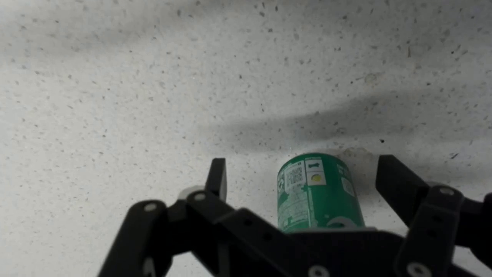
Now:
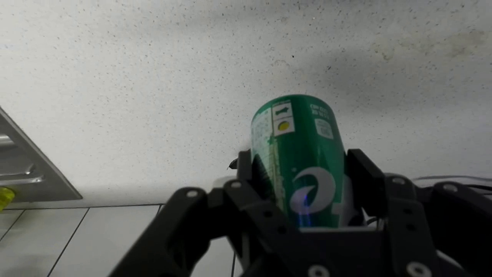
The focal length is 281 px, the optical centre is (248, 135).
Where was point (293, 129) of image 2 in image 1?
moved
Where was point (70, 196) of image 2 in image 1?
out of view
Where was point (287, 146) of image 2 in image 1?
moved
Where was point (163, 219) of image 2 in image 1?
on the gripper
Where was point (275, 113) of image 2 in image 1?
moved
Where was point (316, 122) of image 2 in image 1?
moved
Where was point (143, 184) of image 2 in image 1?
out of view
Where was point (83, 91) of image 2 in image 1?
[9, 205]
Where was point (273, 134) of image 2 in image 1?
moved
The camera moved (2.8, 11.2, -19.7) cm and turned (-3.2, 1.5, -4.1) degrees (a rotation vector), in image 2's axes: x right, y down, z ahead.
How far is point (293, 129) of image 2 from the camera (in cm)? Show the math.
In image 1: it moved, so can't triangulate
Depth by eye ≈ 15.0 cm
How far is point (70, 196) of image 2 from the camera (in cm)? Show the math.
In image 1: out of view, so can't triangulate
Depth by eye ≈ 69.6 cm
